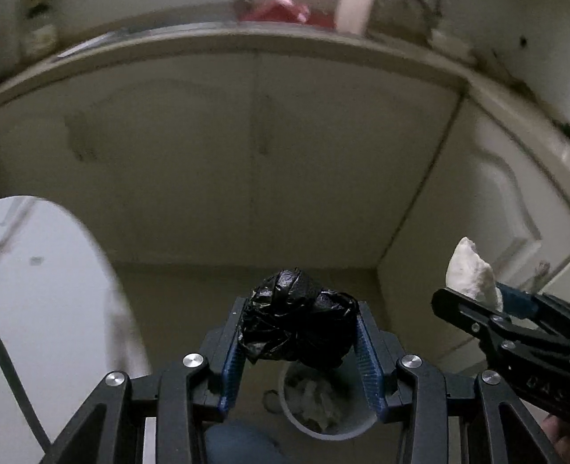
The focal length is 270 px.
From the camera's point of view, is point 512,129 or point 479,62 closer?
point 512,129

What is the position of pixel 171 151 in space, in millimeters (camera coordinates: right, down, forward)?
(-276, -195, 629)

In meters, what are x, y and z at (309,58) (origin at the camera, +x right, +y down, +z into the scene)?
(0.045, -0.343, 0.484)

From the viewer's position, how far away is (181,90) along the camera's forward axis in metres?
0.516

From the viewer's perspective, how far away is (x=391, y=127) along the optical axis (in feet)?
2.007

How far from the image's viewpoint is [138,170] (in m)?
0.661

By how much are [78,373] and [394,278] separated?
3.003 ft

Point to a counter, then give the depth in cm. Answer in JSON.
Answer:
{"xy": [255, 36], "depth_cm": 44.2}

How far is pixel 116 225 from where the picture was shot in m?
0.810

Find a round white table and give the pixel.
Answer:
[10, 319]

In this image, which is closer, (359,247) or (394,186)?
(394,186)

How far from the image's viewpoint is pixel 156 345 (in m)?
0.755

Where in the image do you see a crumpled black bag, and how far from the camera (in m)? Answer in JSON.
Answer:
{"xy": [297, 319], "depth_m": 0.107}

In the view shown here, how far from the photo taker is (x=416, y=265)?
772 mm

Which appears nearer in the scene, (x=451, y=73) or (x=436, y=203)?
(x=451, y=73)

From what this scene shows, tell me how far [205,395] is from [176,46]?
1.913 feet

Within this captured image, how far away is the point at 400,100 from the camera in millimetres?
555

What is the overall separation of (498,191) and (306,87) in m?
0.452

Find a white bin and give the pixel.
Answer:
(321, 412)

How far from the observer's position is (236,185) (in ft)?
2.394

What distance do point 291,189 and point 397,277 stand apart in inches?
18.08
